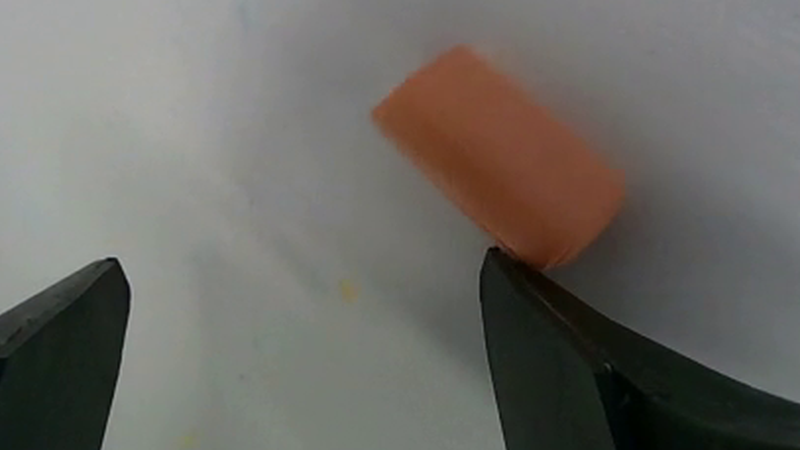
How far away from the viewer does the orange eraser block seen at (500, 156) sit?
I'd say 5.4 inches.
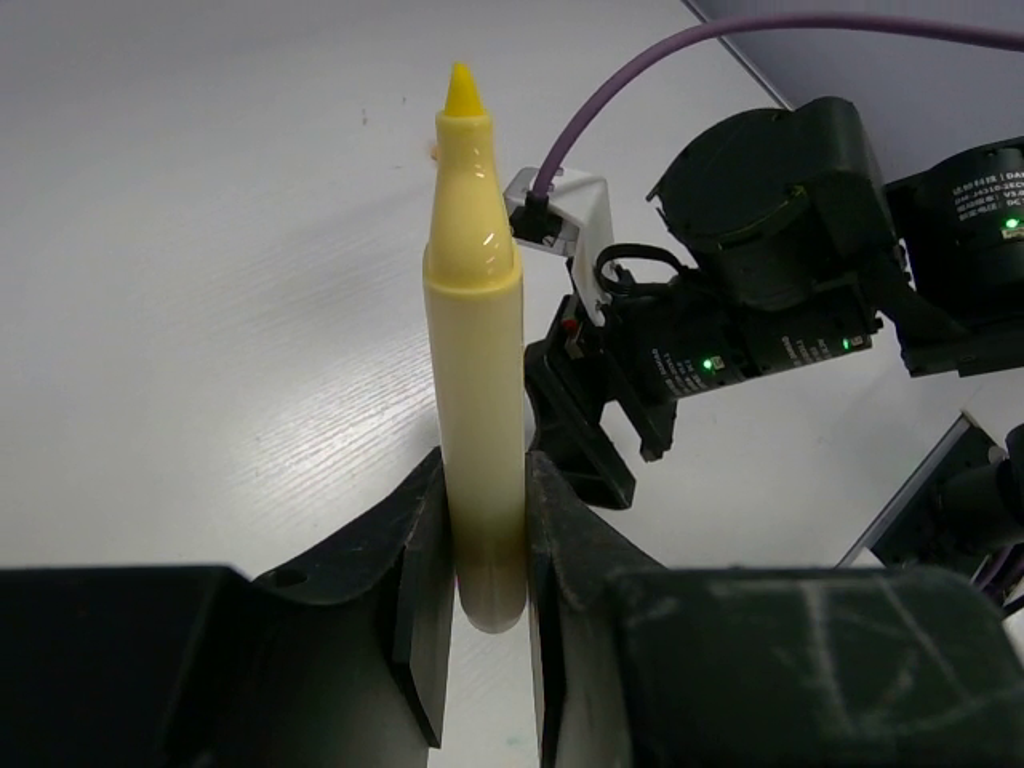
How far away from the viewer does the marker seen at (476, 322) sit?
I'd say 3.6 inches.
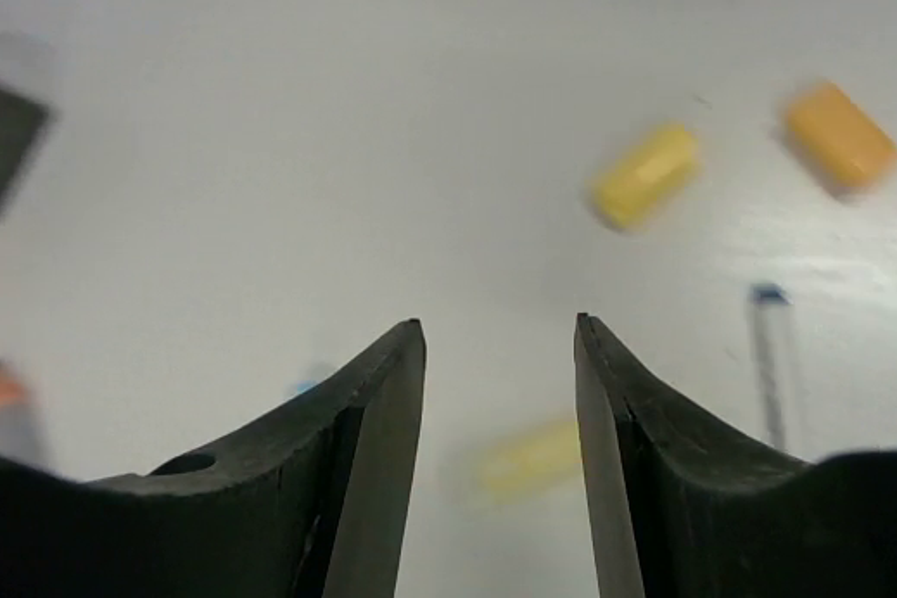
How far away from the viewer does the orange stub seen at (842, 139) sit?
I'd say 9.9 inches.
